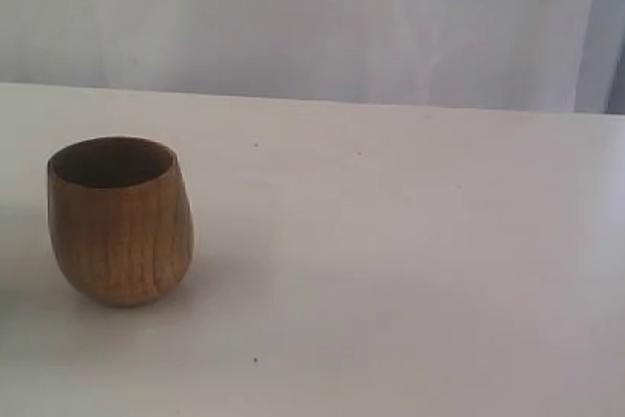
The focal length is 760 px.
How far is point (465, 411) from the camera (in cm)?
39.5
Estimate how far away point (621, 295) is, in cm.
49.4
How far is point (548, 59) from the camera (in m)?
0.78
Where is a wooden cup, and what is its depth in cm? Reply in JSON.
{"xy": [119, 206], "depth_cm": 41.4}
